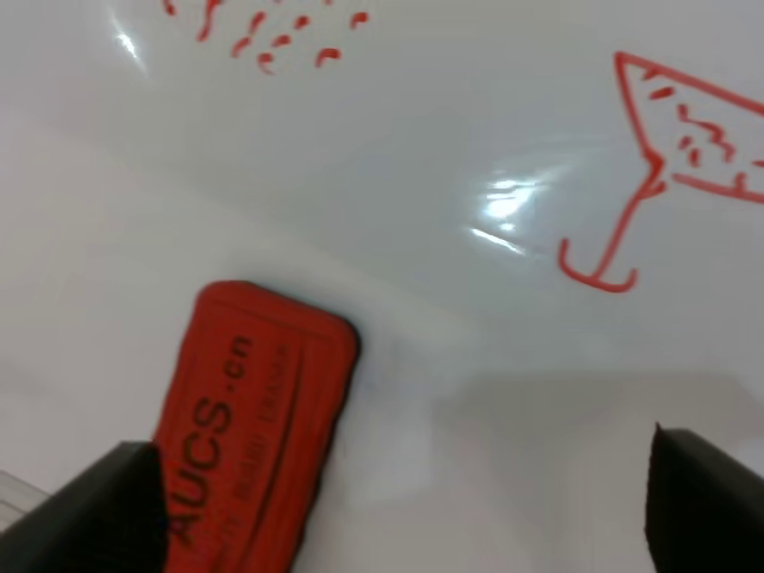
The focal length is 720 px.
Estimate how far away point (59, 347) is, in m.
0.289
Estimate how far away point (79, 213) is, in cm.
28.6
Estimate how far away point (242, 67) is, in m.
0.278
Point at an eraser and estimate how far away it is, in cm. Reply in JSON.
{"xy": [245, 436], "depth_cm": 25.4}
